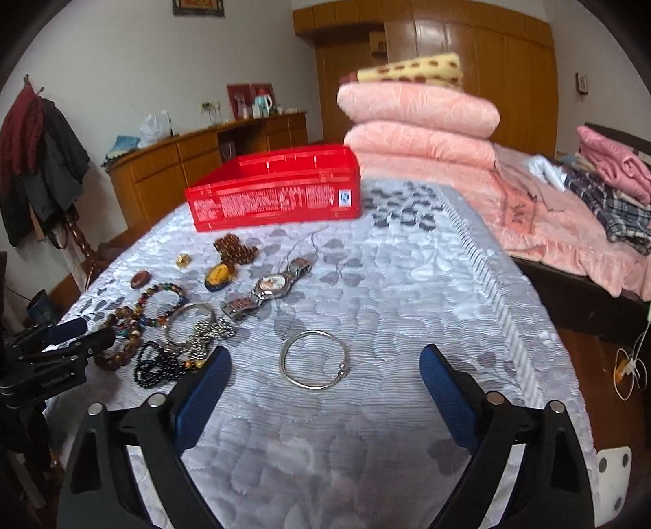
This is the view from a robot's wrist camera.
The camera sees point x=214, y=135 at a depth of 1.556 m.
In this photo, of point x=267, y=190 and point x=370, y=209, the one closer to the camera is point x=267, y=190.
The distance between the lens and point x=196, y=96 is 1.644 m.
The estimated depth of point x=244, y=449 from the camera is 0.109 m.
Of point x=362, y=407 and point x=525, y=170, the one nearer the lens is point x=362, y=407.
